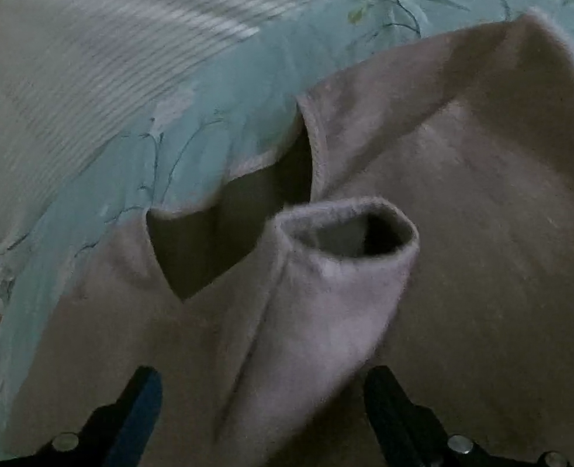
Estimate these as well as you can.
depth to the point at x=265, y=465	136 mm
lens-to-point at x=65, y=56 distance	340 mm
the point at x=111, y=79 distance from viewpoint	376 mm
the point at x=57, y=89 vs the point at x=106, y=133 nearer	The point at x=57, y=89
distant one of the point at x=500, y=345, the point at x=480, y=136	The point at x=480, y=136
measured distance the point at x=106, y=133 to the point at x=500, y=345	483 mm
